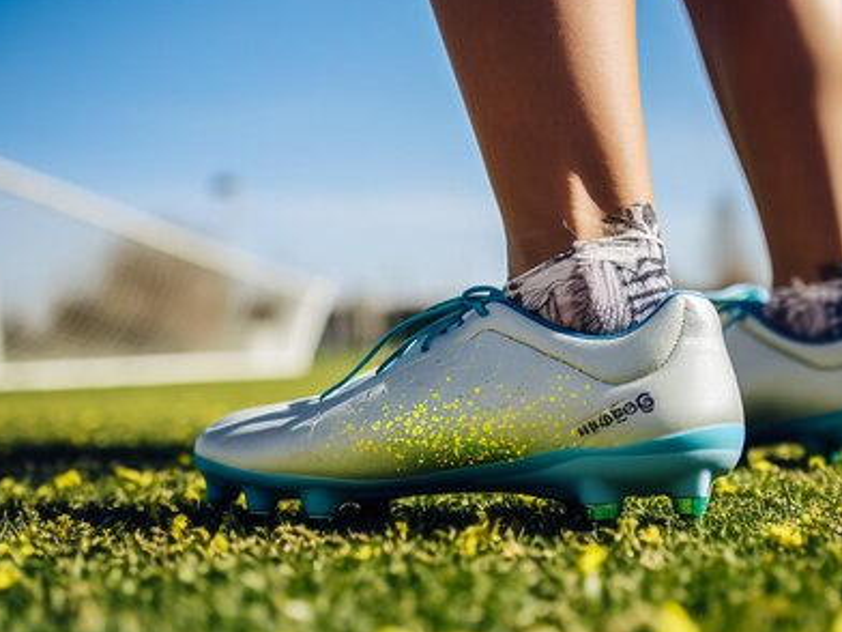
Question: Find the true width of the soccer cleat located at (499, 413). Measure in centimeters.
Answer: Probably around 9.9 centimetres.

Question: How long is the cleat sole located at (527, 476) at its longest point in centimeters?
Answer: About 25.2 centimetres, I think.

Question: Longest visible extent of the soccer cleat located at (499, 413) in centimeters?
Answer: 26.6 centimetres, roughly.

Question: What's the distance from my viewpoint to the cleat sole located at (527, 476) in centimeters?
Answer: Looks like 61.7 centimetres.

